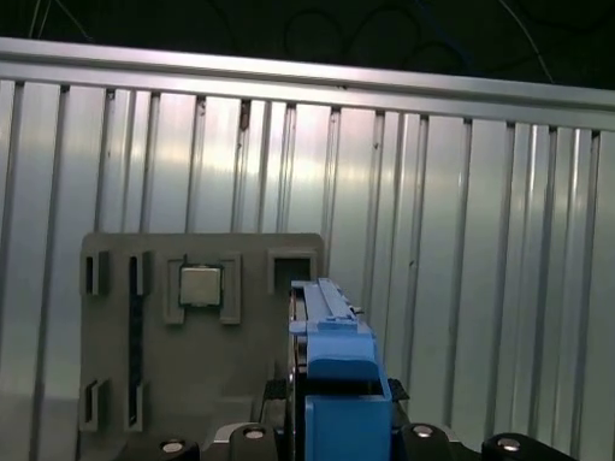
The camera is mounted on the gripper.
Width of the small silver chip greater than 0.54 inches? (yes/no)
yes
